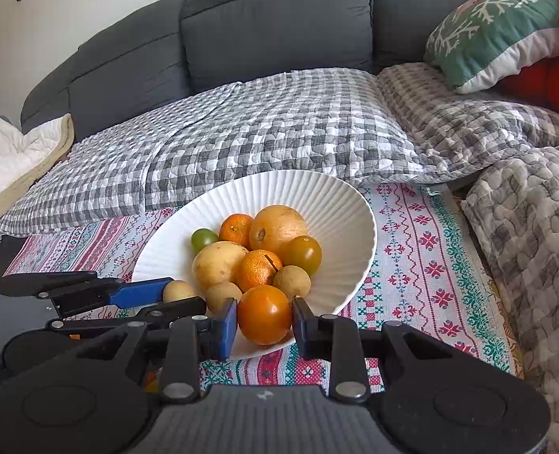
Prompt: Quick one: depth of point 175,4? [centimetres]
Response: 75.1 cm

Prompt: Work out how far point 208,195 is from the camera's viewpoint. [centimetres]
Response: 31.6 cm

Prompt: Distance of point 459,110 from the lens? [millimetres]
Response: 292 mm

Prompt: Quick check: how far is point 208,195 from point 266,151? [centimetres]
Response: 8.8 cm

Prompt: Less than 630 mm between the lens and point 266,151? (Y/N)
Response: Y

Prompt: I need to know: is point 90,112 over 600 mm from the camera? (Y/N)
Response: Y

